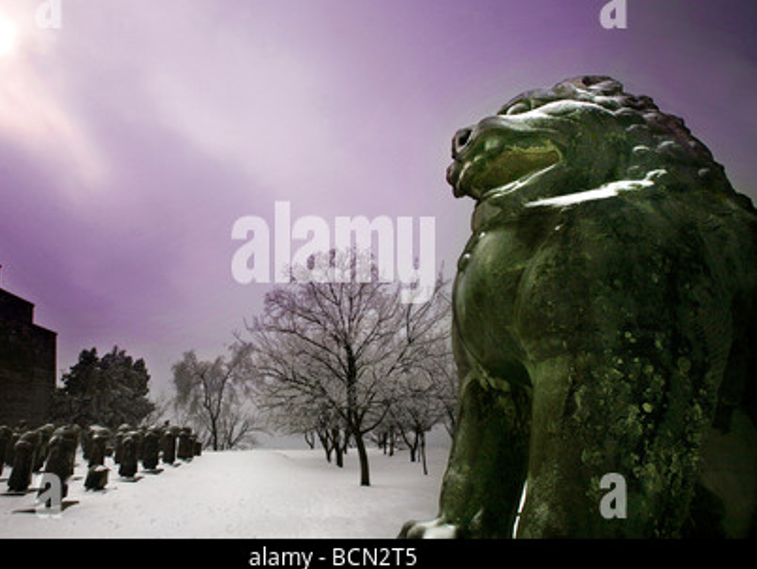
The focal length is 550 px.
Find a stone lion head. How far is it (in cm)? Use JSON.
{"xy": [579, 147], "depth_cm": 192.0}
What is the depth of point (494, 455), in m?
1.92
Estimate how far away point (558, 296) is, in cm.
168.8
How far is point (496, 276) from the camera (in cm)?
182.0
